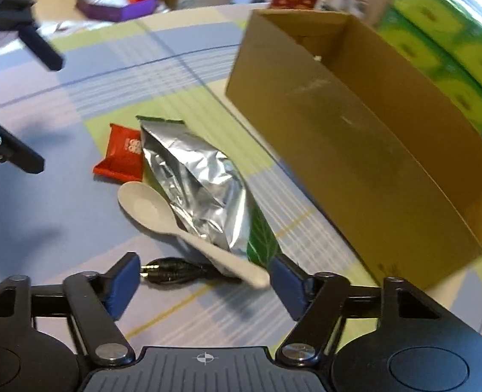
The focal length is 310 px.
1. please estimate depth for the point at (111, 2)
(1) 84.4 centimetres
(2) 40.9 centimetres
(1) 84.4 centimetres
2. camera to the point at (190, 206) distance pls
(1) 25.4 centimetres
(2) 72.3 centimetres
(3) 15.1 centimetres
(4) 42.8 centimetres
(1) 25.4 centimetres
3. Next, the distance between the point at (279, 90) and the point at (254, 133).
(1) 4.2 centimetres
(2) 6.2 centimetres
(2) 6.2 centimetres
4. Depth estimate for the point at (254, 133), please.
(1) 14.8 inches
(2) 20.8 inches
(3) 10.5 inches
(1) 14.8 inches
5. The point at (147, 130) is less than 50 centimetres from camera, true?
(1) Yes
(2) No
(1) Yes
